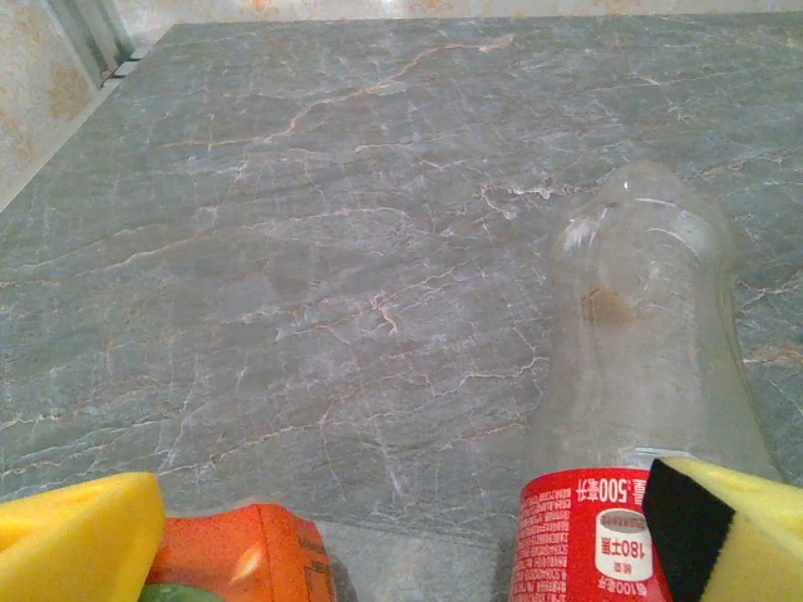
The red-label bottle at (584, 533) lies ahead of the gripper tips, along the gripper axis, by 0.3 inches.
Measured against the claw, the red-label bottle at (584, 533) lies right.
On the wrist cam picture, the red-label bottle at (584, 533) is away from where the fingers aim, vertically, by 0.8 inches down.
